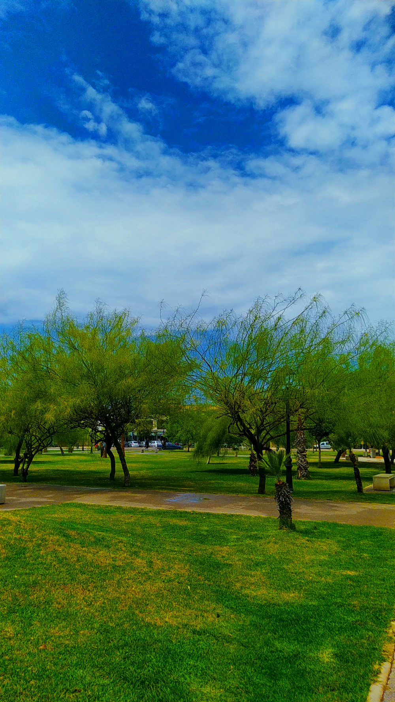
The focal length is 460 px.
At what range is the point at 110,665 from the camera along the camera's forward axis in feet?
12.3

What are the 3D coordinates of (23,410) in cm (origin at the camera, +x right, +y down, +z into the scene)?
(-698, 238, 1847)

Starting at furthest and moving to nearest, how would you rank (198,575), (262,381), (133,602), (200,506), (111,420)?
(111,420) > (262,381) > (200,506) > (198,575) > (133,602)

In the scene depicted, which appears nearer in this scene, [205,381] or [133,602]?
[133,602]

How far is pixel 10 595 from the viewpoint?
465 centimetres

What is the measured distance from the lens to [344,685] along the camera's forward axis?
3602 millimetres

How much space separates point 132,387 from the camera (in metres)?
16.8

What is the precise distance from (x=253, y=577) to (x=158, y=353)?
10.8m

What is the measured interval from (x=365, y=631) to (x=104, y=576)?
293cm

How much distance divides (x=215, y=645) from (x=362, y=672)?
1.26 meters

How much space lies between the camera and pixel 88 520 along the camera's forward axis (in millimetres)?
9352

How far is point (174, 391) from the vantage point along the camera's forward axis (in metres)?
17.6

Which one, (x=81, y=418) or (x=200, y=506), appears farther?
(x=81, y=418)

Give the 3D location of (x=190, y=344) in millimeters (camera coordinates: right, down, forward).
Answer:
(-248, -208, 15680)

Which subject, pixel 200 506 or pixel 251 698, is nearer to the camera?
pixel 251 698

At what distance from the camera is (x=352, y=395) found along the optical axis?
16.6 m

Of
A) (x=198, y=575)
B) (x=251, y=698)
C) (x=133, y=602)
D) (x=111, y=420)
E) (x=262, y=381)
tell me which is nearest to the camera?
(x=251, y=698)

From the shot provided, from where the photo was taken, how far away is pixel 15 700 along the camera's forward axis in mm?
3215

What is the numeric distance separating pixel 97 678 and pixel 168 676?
0.55m

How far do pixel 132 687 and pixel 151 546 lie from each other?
3.86 meters

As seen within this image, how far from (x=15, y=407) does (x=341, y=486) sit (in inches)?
547

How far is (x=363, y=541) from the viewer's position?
8.52 meters

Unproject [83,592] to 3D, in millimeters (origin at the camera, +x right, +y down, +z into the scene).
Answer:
(-1239, 2622, 5016)
